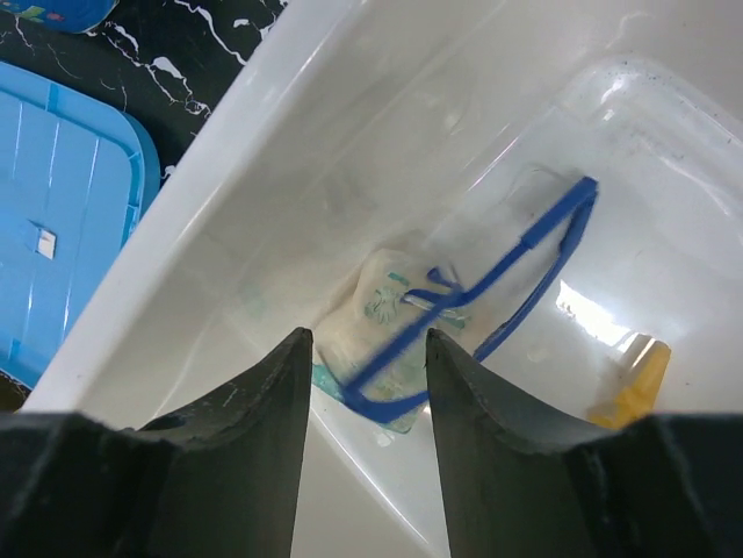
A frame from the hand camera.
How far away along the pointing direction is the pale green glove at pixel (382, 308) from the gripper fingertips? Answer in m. 0.057 m
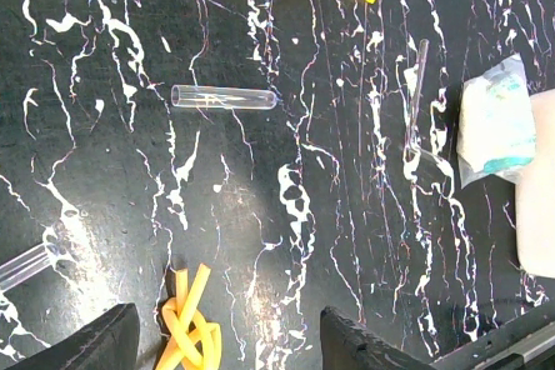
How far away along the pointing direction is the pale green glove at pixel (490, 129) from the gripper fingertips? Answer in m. 0.277 m
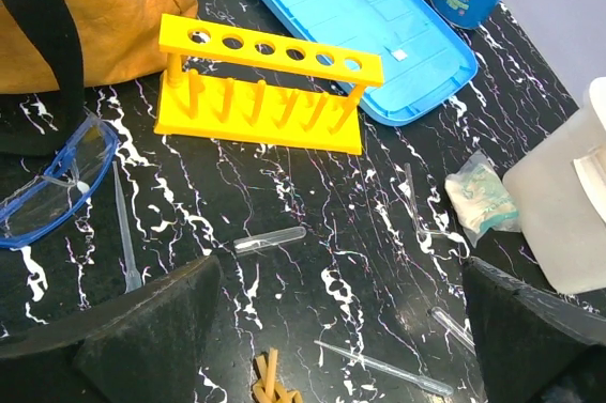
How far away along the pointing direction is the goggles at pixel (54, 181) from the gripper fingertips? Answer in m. 0.166 m
